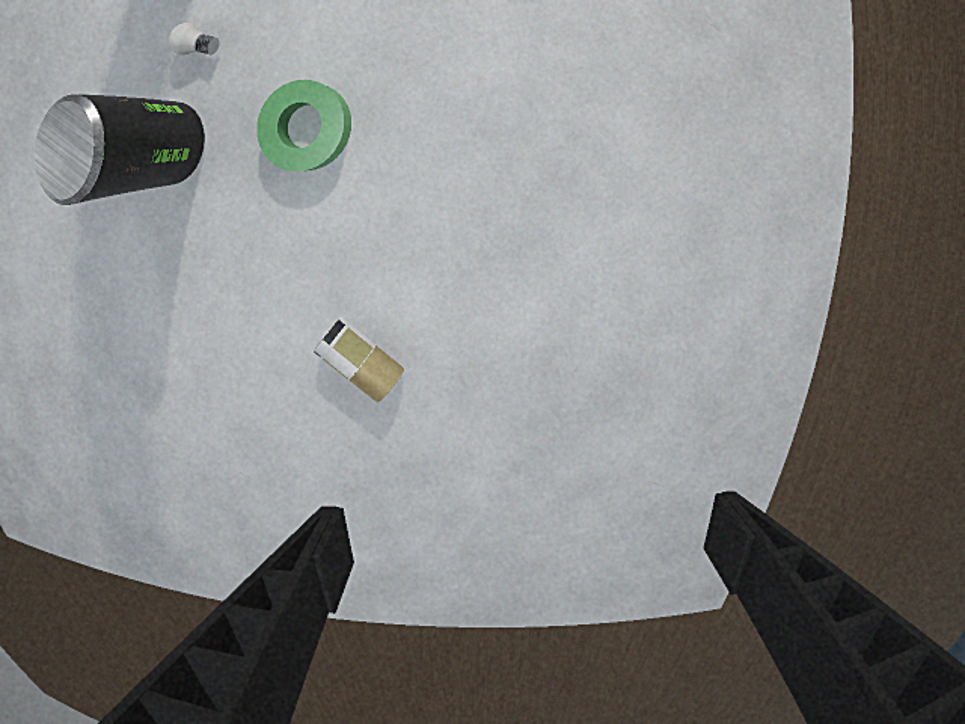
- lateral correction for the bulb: left
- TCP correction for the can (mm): left: 220, up: 133
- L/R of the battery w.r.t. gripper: left
